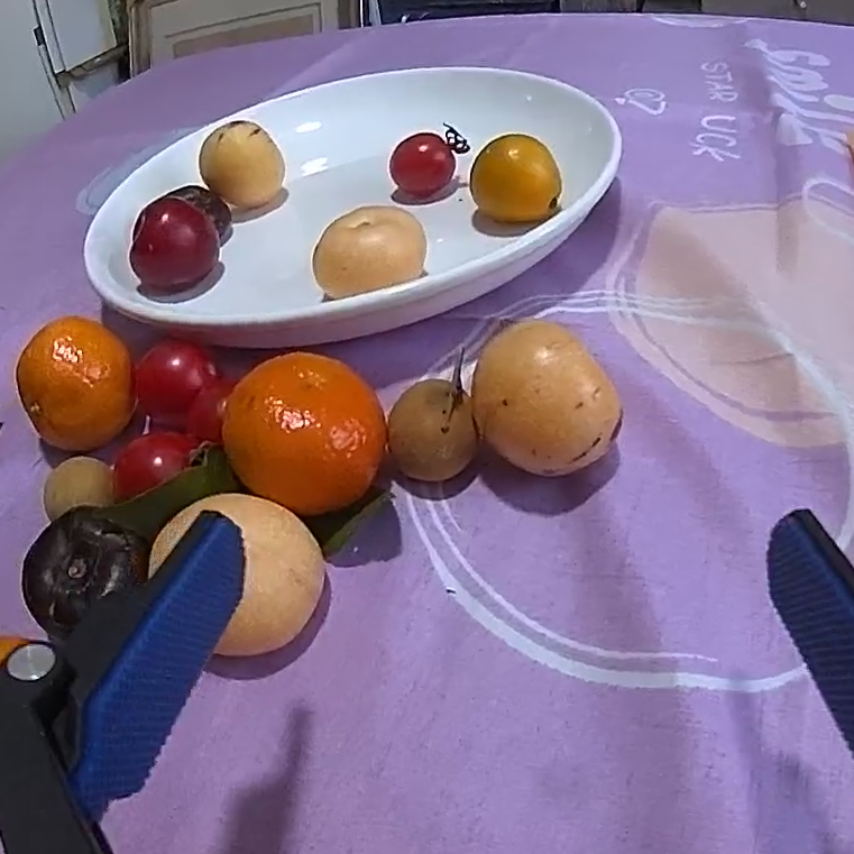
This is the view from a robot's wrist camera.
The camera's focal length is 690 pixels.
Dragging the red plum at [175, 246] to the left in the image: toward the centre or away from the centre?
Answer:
away from the centre
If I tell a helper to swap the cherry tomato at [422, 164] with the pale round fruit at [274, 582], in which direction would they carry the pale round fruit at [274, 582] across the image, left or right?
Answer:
right
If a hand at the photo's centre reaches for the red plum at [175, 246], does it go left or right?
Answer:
left
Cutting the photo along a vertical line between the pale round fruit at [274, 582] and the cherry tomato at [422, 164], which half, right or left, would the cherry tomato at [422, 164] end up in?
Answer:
right
